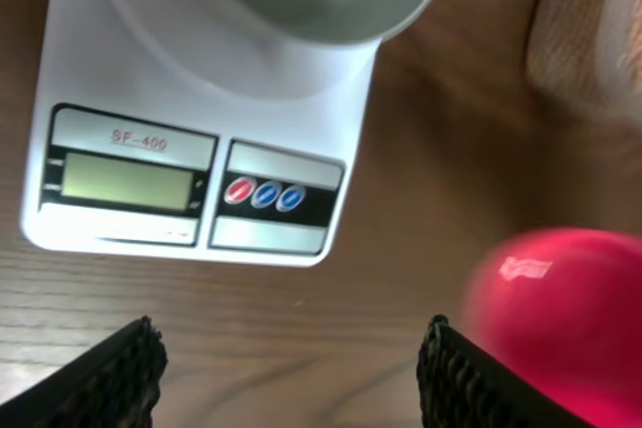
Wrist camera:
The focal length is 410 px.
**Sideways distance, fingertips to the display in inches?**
3.2 inches left

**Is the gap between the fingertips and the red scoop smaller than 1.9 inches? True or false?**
False

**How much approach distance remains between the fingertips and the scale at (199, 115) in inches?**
4.3 inches

